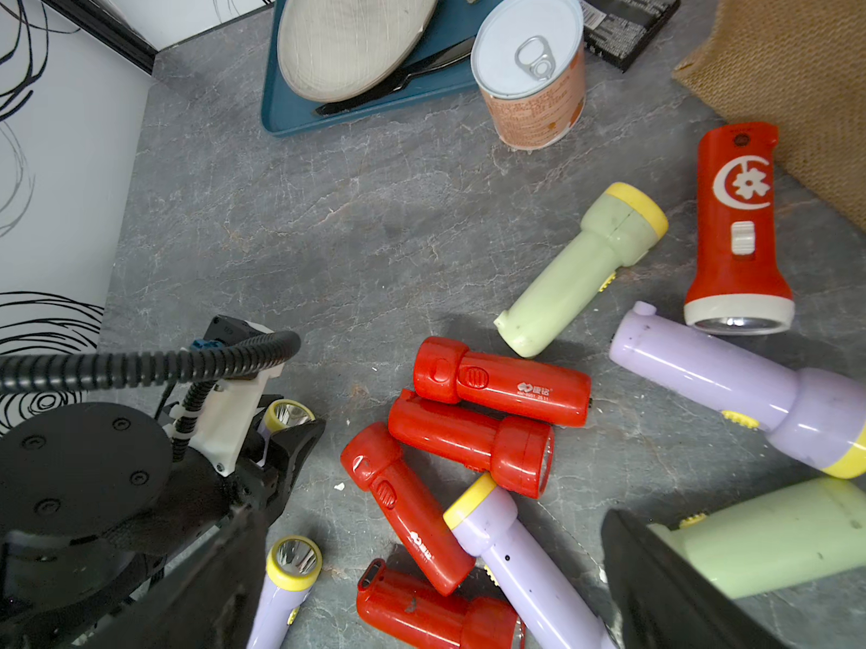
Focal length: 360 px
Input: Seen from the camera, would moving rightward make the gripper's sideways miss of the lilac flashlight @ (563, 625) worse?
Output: No
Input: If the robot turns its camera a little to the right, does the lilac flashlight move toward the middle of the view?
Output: Yes
